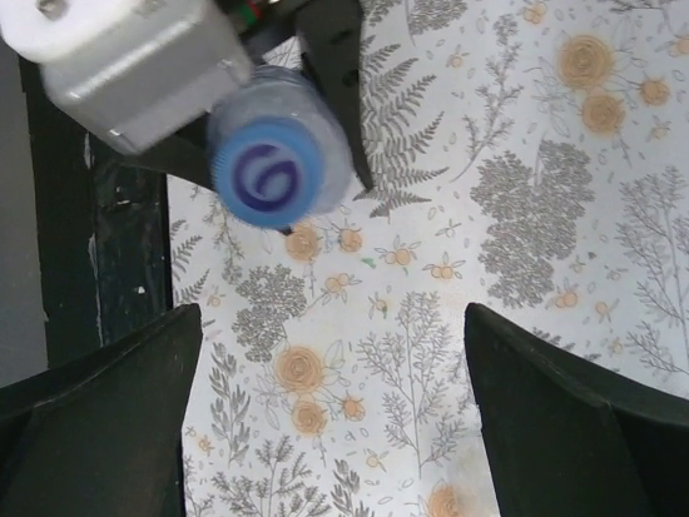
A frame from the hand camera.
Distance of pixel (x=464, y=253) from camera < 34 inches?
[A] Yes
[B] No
A
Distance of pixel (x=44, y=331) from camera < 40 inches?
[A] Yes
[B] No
A
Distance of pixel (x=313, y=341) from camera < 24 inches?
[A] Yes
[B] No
A
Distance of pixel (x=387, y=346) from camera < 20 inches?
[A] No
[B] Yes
B
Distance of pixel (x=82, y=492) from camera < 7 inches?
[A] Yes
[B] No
A
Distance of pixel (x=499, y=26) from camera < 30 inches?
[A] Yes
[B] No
A
